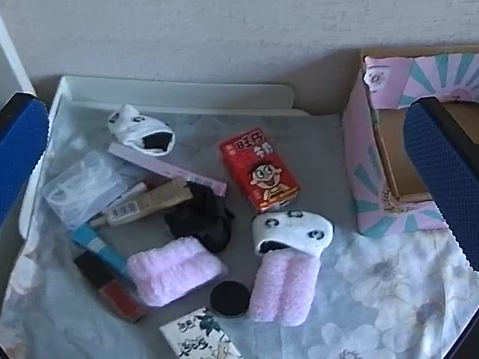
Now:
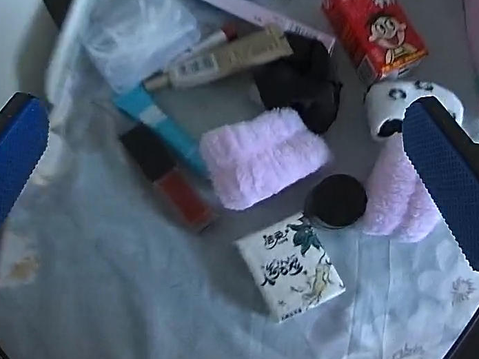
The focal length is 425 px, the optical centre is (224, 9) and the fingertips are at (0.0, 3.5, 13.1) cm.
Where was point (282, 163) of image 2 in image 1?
[183, 275]
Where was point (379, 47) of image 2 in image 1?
[258, 188]
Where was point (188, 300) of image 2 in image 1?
out of view
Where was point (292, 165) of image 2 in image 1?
[191, 276]
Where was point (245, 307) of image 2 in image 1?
out of view
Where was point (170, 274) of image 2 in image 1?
[118, 351]
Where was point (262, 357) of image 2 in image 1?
out of view
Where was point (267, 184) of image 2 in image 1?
[173, 289]
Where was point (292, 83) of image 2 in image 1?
[191, 220]
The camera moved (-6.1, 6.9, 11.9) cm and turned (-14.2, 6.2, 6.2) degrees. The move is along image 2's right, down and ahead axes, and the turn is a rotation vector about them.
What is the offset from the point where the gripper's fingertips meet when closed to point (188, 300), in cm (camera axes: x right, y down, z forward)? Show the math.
Same point in image 1: out of view, so can't triangulate
Depth ≈ 22.8 cm
Right of the camera ≈ -2.4 cm
Down from the camera ≈ 18.9 cm
From the fingertips = (right, down, depth) - fingertips = (-2.4, 18.9, 22.8) - (0.0, 3.5, 13.1) = (-2.4, 15.4, 9.7) cm
Between the fingers? no
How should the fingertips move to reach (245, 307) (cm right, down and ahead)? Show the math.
Same point in image 1: out of view, so can't triangulate
Depth ≈ 22.5 cm
Right of the camera ≈ 1.3 cm
Down from the camera ≈ 19.3 cm
From the fingertips = (right, down, depth) - fingertips = (1.3, 19.3, 22.5) - (0.0, 3.5, 13.1) = (1.3, 15.8, 9.4) cm
Between the fingers? no
